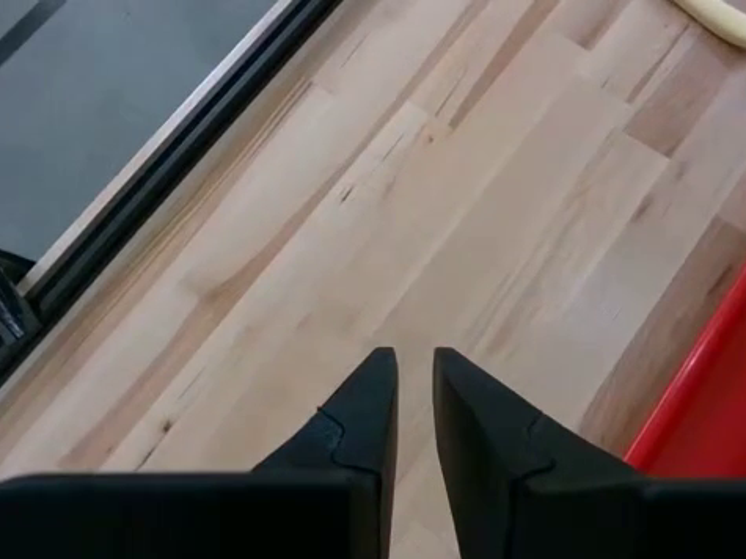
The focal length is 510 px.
depth reading for the small yellow stick @ (745,30) - 35.8 cm
the small yellow stick @ (745,30) L-R distance from jaws - Right 25.3 cm
vertical fingertip jog to the small yellow stick @ (745,30) in wrist frame - Up 10.5 cm
